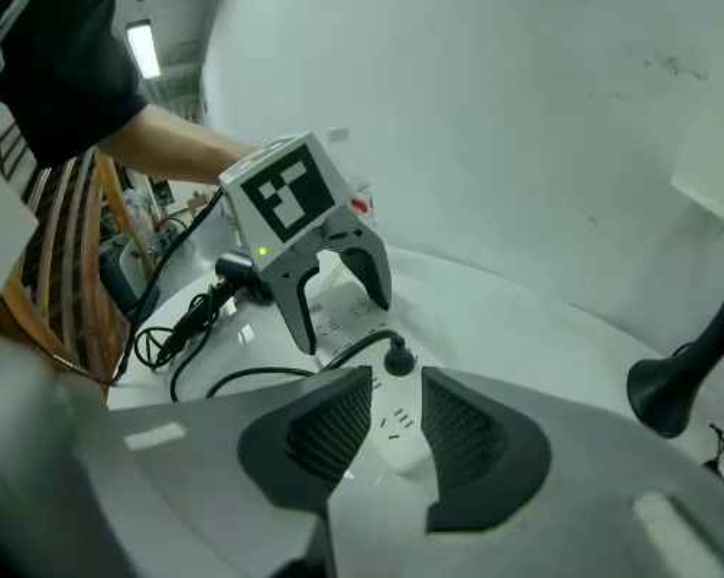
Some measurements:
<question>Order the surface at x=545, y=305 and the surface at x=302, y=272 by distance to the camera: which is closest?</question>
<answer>the surface at x=302, y=272</answer>
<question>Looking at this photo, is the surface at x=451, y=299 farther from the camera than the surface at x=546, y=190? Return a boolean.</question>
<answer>true</answer>
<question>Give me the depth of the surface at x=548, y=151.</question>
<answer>16.0 centimeters</answer>
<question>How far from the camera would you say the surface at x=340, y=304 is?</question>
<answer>27.9 centimeters</answer>
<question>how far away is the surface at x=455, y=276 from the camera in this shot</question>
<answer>31.8 centimeters</answer>
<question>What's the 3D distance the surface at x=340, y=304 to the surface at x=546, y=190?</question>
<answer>29.3 centimeters</answer>
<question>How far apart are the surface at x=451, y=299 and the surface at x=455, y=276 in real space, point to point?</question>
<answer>5.5 centimeters</answer>
